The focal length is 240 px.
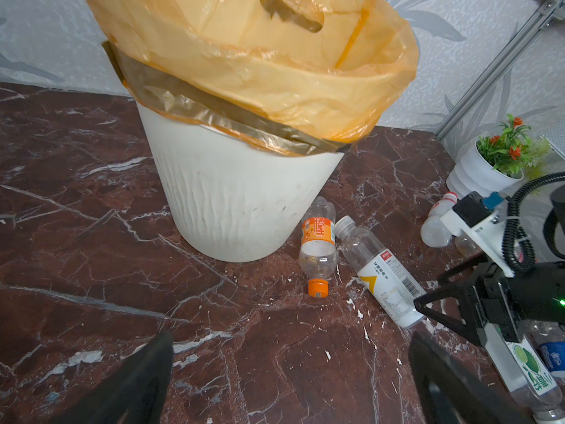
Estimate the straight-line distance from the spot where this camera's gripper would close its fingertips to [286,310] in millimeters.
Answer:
280

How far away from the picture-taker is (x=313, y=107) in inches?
6.04

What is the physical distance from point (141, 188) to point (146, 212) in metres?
0.048

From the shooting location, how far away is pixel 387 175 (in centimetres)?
60.2

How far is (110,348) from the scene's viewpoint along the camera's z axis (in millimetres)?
286

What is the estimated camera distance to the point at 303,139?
17.2 centimetres

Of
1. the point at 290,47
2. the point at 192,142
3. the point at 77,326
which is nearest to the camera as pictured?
the point at 192,142

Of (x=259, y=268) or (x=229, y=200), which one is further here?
(x=259, y=268)

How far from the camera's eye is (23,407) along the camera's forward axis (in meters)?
0.247

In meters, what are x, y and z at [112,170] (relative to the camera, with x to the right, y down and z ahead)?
(-0.286, -0.065, 0.412)

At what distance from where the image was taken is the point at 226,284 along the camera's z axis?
0.359 meters

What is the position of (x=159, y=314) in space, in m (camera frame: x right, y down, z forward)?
(-0.160, 0.126, 0.317)

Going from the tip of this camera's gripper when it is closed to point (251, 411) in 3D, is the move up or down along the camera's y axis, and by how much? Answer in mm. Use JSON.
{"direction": "down", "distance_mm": 174}

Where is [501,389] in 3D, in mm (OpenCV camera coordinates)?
(362, 274, 380)

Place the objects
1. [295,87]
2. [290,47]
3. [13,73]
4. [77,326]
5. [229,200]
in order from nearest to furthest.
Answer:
[295,87] → [229,200] → [77,326] → [290,47] → [13,73]

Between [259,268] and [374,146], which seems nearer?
[259,268]

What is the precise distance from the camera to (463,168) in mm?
591

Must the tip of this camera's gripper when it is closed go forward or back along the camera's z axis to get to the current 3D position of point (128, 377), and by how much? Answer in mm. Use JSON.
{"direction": "back", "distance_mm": 23}

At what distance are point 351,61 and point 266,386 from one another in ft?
1.294

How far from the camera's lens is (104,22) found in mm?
154

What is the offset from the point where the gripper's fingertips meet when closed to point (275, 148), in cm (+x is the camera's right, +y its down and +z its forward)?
(-0.8, -9.3, 7.7)

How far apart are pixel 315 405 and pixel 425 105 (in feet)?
2.654

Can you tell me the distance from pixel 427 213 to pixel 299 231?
34.4 centimetres

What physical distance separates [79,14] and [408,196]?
743 mm

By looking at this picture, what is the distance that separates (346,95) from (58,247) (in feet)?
1.321

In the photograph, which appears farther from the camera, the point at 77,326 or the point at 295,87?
the point at 77,326

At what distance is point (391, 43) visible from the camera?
8.77 inches
